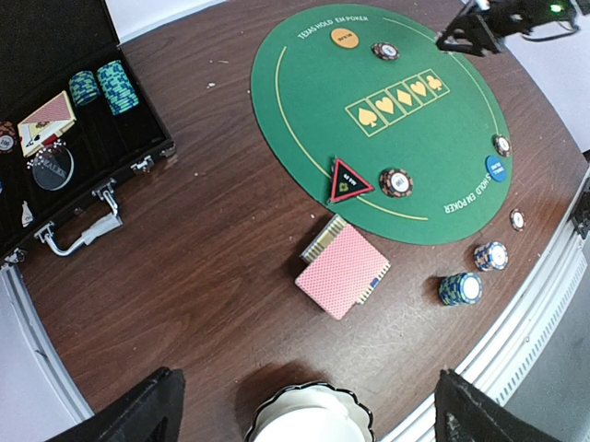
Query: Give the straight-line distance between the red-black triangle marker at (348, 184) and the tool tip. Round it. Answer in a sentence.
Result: It's 32 centimeters.
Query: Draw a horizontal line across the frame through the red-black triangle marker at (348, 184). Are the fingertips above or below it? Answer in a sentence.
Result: In the frame, the fingertips are below the red-black triangle marker at (348, 184).
